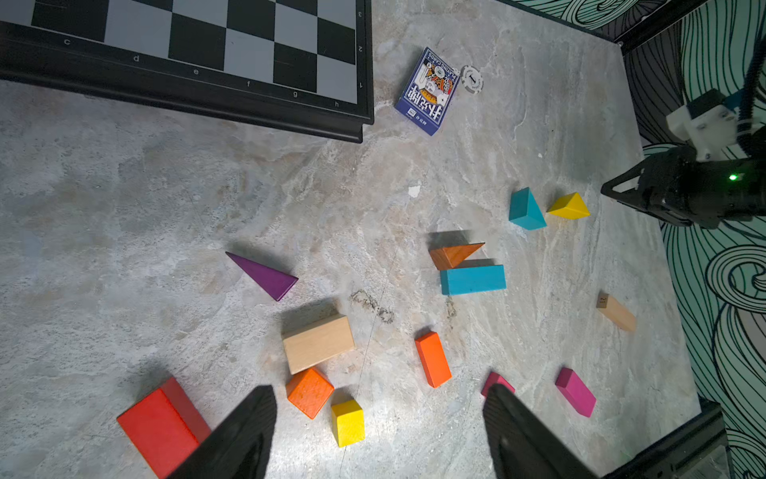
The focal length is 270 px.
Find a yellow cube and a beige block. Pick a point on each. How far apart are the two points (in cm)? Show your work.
Yellow cube: at (347, 411), depth: about 24.4 cm
Beige block: at (323, 340), depth: about 23.8 cm
Offset in the image plane: about 6.6 cm
Depth offset = 24.4 - 23.8 = 0.6 cm
Total distance = sqrt(offset in the image plane^2 + depth offset^2) = sqrt(6.6^2 + 0.6^2) = 6.6 cm
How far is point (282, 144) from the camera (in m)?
0.276
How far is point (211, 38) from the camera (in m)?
0.228
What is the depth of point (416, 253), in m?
0.317
